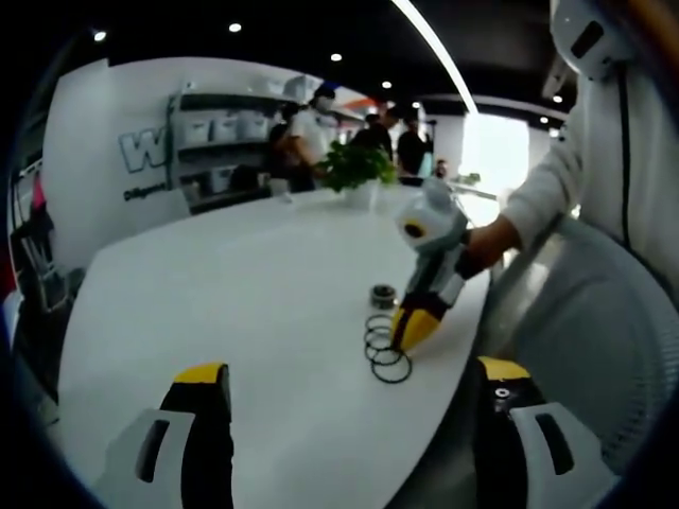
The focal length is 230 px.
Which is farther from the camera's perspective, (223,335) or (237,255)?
(237,255)

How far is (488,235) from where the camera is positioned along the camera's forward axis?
0.823 feet

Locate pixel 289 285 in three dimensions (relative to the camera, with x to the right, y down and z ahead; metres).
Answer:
(-0.099, 0.043, 0.378)

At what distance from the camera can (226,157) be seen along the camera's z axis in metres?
2.172

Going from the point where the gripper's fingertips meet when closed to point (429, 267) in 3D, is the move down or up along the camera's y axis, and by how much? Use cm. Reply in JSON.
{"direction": "up", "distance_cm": 5.0}

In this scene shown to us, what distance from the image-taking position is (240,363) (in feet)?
0.709

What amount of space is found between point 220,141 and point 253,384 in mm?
2274

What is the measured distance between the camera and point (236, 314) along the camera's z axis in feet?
0.973

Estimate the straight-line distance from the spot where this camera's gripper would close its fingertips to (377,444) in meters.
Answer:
0.101

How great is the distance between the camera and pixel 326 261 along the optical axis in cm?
47.1

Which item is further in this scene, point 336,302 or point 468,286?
point 468,286

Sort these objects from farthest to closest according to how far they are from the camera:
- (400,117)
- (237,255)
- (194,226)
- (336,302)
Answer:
(400,117) > (194,226) > (237,255) > (336,302)

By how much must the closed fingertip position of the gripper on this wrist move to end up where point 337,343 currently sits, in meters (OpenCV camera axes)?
(-0.014, 0.040, 0.142)

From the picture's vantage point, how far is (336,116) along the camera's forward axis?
2834 millimetres

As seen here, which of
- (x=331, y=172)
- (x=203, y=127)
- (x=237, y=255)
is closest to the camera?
(x=237, y=255)

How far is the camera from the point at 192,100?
1.398 m

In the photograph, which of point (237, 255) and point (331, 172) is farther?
point (331, 172)

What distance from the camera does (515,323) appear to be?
9.42 inches

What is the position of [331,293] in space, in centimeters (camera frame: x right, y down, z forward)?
(-2.4, 5.2, 35.8)

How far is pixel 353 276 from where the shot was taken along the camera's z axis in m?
0.412

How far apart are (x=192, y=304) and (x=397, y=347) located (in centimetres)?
32.1

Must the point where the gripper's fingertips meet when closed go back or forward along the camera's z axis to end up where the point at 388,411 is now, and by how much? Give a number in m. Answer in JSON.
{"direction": "forward", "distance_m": 0.056}

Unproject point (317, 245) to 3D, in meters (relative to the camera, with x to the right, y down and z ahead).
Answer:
(-0.071, -0.037, 0.552)

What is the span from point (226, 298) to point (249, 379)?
17.5cm

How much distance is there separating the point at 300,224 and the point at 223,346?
0.547 meters

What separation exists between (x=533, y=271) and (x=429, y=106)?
5.751 m

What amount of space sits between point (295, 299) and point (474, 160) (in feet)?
17.185
